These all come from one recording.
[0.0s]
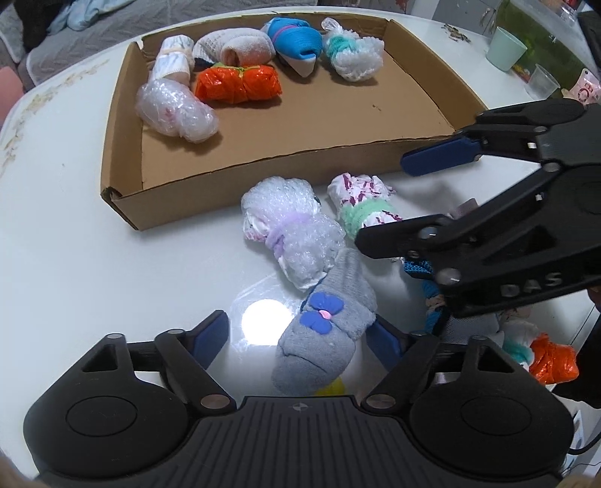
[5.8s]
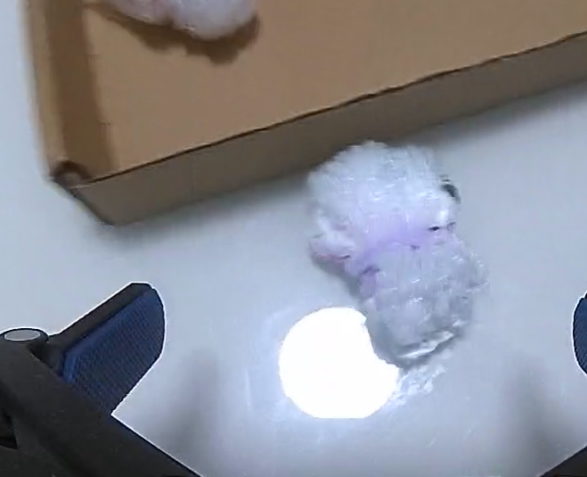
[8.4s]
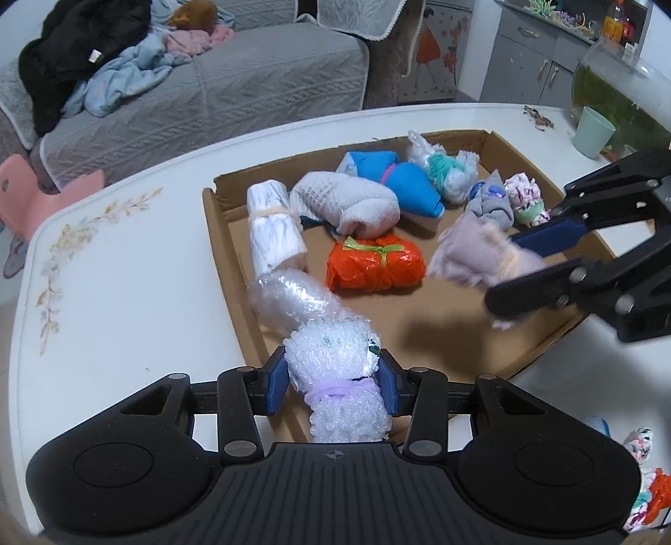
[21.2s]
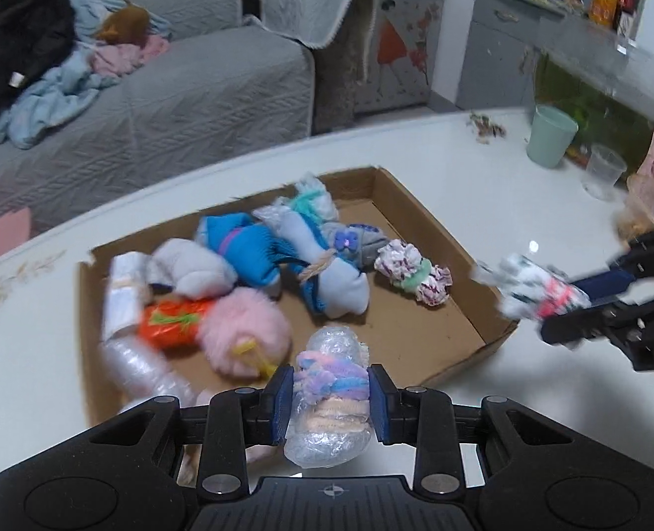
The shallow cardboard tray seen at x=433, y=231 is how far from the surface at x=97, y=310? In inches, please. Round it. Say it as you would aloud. twelve inches
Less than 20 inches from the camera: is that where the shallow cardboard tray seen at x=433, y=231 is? yep
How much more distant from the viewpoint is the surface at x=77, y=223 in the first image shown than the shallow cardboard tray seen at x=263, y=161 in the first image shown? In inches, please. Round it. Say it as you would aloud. one inch
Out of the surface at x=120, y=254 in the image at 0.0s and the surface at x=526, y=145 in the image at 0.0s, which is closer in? the surface at x=526, y=145 in the image at 0.0s
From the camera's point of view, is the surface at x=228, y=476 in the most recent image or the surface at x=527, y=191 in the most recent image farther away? the surface at x=527, y=191 in the most recent image
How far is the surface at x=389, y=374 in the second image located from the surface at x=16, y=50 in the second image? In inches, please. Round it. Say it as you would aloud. seven inches
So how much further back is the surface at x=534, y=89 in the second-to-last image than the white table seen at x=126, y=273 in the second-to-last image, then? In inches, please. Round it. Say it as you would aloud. twenty-five inches
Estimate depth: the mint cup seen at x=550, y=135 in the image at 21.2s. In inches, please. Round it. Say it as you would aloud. eighteen inches
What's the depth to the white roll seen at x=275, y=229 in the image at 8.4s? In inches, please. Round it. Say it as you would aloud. eight inches
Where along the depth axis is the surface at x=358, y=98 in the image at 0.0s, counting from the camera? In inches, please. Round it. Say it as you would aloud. nine inches
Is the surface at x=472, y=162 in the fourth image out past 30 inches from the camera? nope
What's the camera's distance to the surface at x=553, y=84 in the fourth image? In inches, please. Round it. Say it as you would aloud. nineteen inches
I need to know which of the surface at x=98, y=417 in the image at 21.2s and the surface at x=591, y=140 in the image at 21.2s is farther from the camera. the surface at x=591, y=140 in the image at 21.2s
